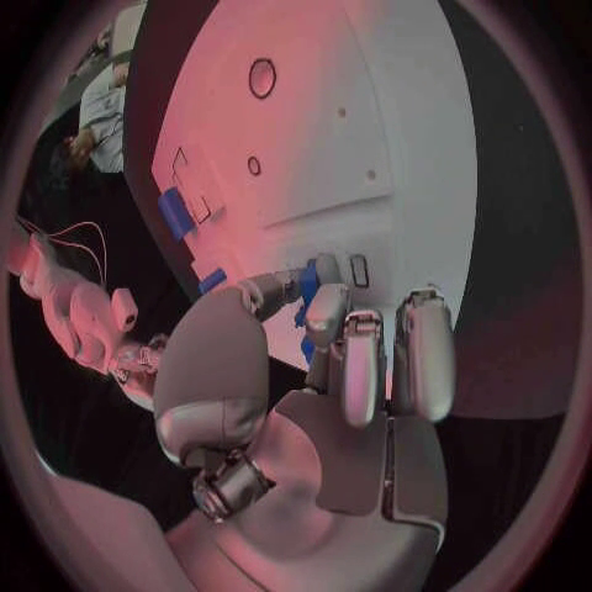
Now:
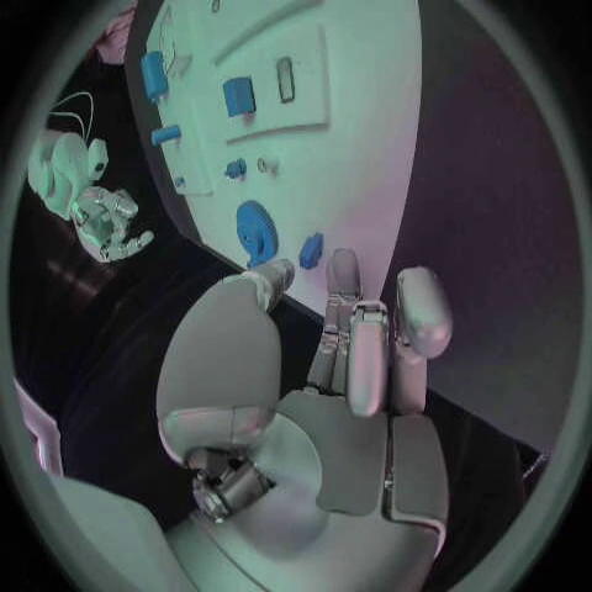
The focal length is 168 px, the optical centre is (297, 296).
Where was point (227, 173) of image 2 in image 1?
[296, 324]
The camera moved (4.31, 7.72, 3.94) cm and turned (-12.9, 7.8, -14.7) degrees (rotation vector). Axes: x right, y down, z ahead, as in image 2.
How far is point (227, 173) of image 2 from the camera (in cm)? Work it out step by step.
Same point in image 1: (296, 324)
Lens distortion: too large to triangulate
Depth by eye ≈ 14.1 cm
